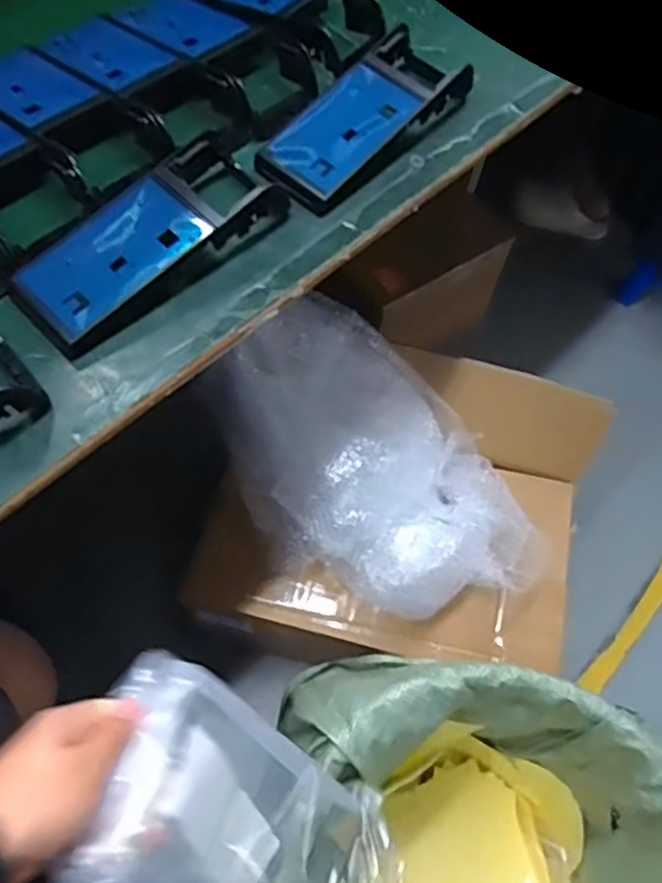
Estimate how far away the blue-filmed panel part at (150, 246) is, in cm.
53.0
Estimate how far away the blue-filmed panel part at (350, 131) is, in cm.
61.9
